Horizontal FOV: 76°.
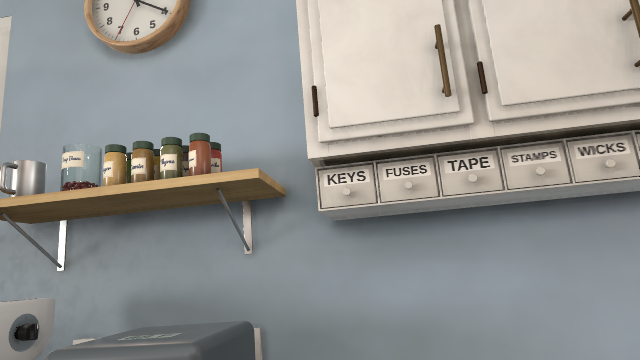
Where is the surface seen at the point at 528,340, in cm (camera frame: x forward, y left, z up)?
(84.4, -43.2, -33.3)

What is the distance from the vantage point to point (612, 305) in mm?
832

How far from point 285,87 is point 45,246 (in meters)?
0.752

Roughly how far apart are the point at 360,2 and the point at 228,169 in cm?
50.5

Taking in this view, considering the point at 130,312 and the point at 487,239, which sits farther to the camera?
the point at 130,312

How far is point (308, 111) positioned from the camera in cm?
76.5

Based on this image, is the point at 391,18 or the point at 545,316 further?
the point at 545,316

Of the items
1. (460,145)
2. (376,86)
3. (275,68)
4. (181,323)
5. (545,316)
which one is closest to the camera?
(376,86)

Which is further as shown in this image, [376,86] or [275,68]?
[275,68]

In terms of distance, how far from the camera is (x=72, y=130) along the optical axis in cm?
112.3

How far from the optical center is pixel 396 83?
0.729 meters

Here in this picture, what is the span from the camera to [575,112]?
0.689 m

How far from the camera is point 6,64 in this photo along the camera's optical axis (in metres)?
1.206

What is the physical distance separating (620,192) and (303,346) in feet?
2.502

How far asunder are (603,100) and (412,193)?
1.139 ft

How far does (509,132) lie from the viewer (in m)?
0.700

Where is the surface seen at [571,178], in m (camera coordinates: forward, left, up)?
(0.727, -0.449, 0.003)

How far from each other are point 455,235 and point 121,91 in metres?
0.952

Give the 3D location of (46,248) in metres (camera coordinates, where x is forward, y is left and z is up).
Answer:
(1.062, 0.714, -0.179)

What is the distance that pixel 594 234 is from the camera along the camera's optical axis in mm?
864

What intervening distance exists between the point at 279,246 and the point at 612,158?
0.690 meters

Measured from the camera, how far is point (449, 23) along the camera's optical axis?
74.4 centimetres

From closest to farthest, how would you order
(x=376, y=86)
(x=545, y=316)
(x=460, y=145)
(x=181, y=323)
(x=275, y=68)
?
(x=376, y=86)
(x=460, y=145)
(x=545, y=316)
(x=181, y=323)
(x=275, y=68)
